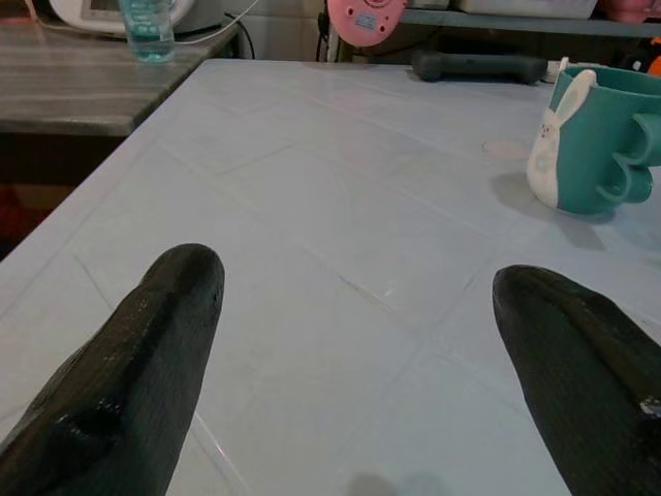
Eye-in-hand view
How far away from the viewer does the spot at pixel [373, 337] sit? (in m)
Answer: About 0.205 m.
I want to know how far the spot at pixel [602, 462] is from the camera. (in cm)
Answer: About 6.5 cm.
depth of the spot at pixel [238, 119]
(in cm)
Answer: About 45.3 cm.
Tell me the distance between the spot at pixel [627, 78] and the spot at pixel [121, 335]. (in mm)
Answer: About 371 mm.
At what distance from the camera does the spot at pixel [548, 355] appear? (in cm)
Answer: About 7.9 cm.
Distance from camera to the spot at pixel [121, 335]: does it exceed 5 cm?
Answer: Yep.
